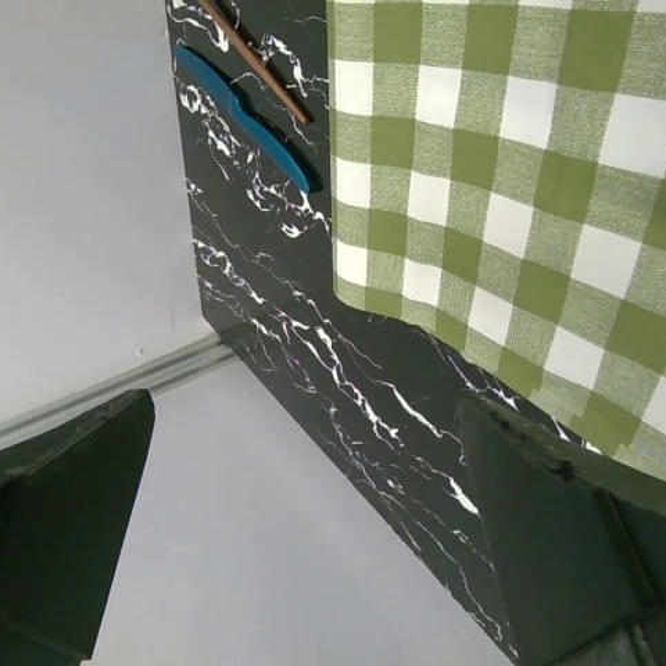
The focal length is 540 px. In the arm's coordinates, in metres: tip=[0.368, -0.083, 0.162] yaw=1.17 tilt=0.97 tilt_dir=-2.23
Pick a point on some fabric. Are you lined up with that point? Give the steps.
Fabric: pixel (541, 172)
Spot straight below the gripper: (606, 259)
Offset right in the image ≈ -0.038 m
Offset up in the image ≈ 0.025 m
Image right, in the arm's axes = (cos(yaw), sin(yaw)) = (cos(1.17), sin(1.17)) = (0.390, 0.921)
Image up, in the arm's axes = (-sin(yaw), cos(yaw)) = (-0.921, 0.390)
Move = offset right × image right + offset up × image up = -0.038 × (0.390, 0.921) + 0.025 × (-0.921, 0.390) = (-0.038, -0.025) m
New position = tip + move = (0.368, -0.083) + (-0.038, -0.025) = (0.330, -0.108) m
Length of the move = √((-0.038)² + (-0.025)²) = 0.045 m
Lined up (within 0.02 m)? 0.045 ≥ 0.02, so no
